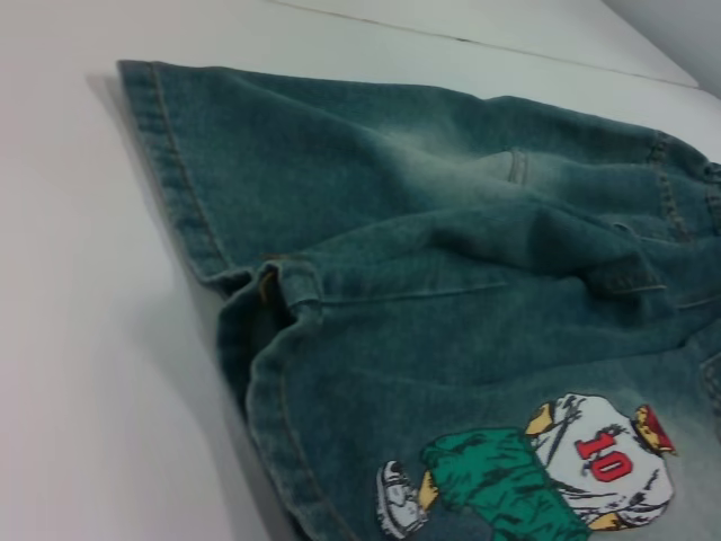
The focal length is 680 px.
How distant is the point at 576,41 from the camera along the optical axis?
30.74 inches

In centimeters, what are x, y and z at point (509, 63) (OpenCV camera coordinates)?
(14.1, -19.0, 62.2)

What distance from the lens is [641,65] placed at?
824 mm

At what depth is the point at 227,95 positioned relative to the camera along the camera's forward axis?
361 millimetres

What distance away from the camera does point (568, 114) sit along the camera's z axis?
490mm

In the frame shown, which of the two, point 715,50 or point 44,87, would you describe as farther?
point 715,50

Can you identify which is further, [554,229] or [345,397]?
[554,229]

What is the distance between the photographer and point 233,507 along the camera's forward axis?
0.681 feet

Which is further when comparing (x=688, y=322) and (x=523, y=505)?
(x=688, y=322)

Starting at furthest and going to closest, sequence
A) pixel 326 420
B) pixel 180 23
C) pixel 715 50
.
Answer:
pixel 715 50
pixel 180 23
pixel 326 420

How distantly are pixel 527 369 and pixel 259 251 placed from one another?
5.08 inches

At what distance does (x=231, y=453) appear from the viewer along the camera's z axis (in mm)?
220

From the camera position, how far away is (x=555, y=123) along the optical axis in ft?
1.603

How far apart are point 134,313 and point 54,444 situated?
5.8 centimetres

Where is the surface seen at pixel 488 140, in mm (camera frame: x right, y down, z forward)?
(90, -90, 460)

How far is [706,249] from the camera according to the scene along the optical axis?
0.447 metres

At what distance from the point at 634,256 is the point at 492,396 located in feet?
0.445

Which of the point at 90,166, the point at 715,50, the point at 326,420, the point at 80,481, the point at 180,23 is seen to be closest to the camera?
the point at 80,481

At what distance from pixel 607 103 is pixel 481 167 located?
310mm

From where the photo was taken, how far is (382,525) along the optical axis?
219mm

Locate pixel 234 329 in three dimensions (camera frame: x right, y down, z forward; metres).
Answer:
(-0.043, 0.020, 0.247)

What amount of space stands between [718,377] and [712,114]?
54.6cm

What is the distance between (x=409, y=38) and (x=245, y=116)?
253 millimetres
